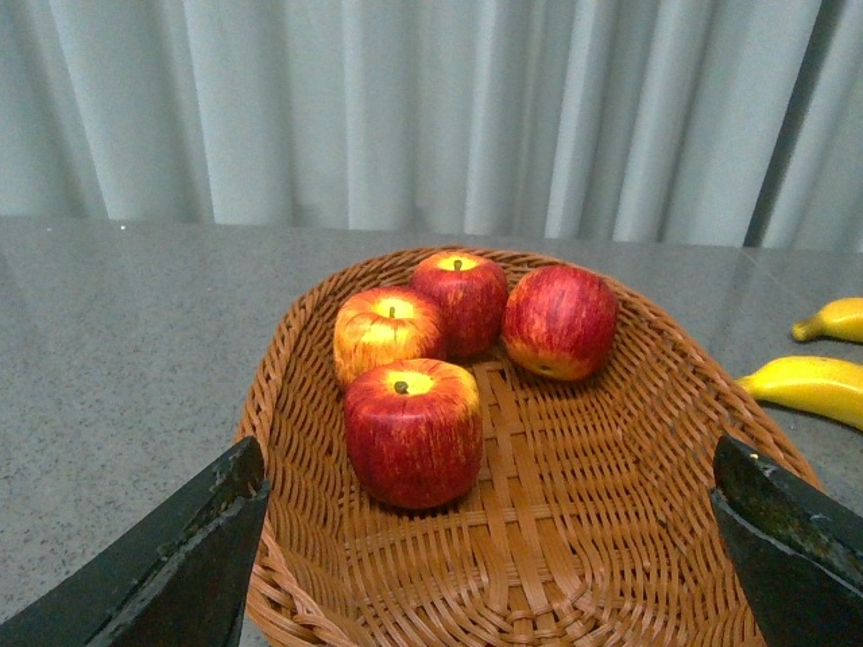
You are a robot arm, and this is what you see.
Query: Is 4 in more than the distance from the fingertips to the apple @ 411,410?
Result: no
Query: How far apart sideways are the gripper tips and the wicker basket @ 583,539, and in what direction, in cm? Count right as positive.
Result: 6.3
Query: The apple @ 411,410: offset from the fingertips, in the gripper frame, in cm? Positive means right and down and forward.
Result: [-1.7, 7.8, 11.0]
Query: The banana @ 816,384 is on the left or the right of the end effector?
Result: right
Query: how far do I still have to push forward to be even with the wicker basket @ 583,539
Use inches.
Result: 3.6
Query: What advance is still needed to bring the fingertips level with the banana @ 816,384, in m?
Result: 0.207
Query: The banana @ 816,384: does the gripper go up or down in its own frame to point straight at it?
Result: down
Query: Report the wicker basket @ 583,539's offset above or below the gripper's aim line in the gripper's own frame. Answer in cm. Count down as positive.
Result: 14.1
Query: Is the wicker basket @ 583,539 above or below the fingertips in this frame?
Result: below
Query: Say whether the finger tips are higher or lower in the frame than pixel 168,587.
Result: higher
